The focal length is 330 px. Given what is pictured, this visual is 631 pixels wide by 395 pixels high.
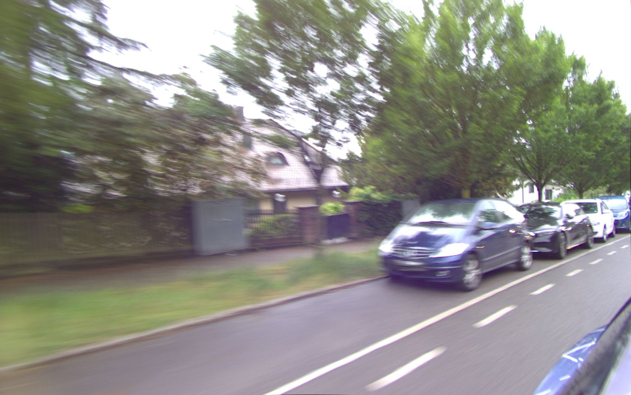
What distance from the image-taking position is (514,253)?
265 inches

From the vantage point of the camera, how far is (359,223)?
12.8 meters

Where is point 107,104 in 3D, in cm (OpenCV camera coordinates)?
(-415, -174, 665)

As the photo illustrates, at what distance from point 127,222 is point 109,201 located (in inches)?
57.0

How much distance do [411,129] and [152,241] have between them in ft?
27.2

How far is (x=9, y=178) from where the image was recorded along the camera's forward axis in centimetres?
703

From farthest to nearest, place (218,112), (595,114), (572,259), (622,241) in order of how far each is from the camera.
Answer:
(595,114)
(622,241)
(572,259)
(218,112)

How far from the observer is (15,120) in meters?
6.17

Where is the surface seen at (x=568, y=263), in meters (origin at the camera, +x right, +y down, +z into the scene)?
(6.08, 1.59, 7.72)

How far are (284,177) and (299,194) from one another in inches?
52.0

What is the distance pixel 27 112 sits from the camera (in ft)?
21.4

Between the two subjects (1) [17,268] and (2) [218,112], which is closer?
(2) [218,112]

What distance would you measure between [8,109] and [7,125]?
28.7 inches

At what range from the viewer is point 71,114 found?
737 centimetres

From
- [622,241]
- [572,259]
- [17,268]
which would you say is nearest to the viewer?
[17,268]

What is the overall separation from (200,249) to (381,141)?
22.6 ft

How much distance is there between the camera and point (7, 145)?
6.79 m

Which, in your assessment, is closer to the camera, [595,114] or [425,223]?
[425,223]

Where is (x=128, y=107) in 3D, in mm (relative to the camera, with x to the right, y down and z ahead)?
(-4371, -1994, 7829)

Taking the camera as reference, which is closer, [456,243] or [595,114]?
[456,243]

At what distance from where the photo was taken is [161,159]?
8584mm

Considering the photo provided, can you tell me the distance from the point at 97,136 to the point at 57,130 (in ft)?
3.39

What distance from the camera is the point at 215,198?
9.26 m
